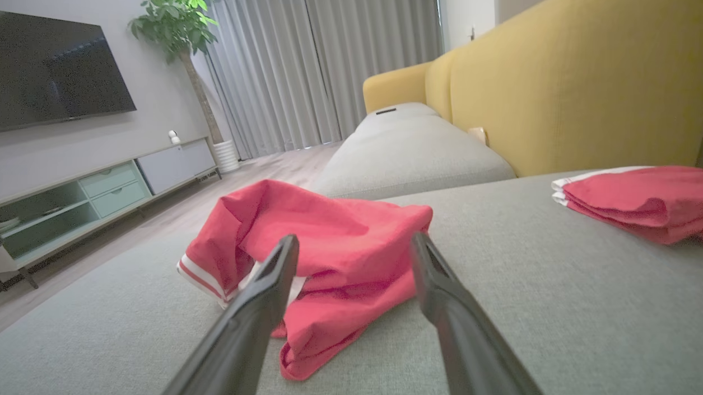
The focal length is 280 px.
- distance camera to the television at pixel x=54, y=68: 1.96 meters.
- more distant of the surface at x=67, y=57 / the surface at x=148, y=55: The surface at x=148, y=55.
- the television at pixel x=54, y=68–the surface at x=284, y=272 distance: 3.02 meters.
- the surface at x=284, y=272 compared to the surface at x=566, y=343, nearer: The surface at x=284, y=272.
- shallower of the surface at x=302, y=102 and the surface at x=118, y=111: The surface at x=118, y=111.
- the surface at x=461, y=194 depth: 0.44 meters.
